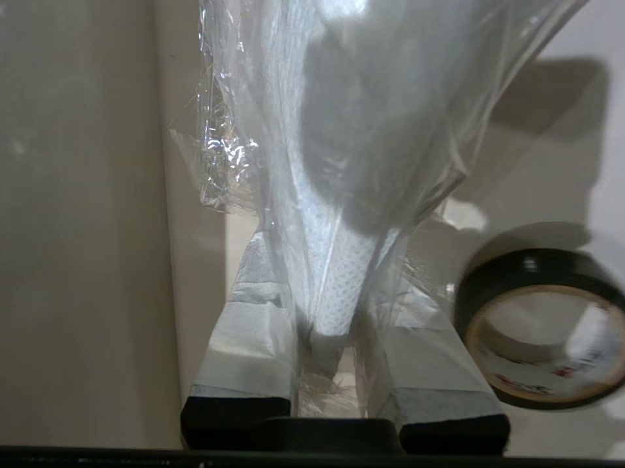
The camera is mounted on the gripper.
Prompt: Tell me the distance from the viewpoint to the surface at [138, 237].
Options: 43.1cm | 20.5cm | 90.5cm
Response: 20.5cm

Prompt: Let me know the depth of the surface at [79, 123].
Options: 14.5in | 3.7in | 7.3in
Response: 7.3in

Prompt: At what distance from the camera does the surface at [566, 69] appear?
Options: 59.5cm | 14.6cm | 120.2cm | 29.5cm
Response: 14.6cm

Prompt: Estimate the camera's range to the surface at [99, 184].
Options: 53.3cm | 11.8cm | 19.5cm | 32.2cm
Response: 19.5cm

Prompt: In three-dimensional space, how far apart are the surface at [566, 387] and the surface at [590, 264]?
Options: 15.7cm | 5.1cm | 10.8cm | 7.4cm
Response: 5.1cm

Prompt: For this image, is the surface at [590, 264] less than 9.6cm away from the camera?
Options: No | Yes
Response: No

